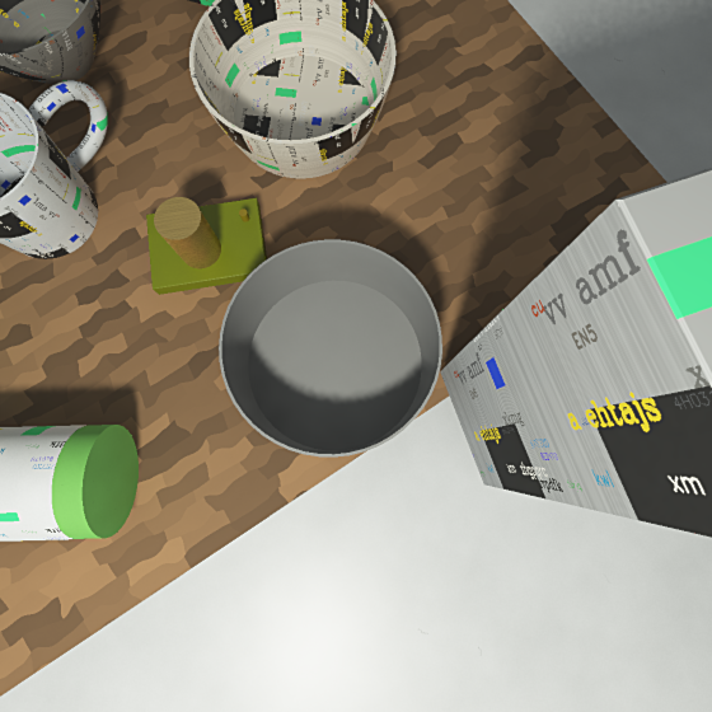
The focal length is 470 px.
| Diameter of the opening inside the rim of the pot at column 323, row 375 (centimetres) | 11.6 cm |
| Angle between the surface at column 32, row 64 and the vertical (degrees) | 24 degrees |
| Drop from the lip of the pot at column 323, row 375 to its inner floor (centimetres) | 5.3 cm |
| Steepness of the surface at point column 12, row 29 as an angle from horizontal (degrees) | 55 degrees |
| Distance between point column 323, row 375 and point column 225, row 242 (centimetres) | 11.0 cm |
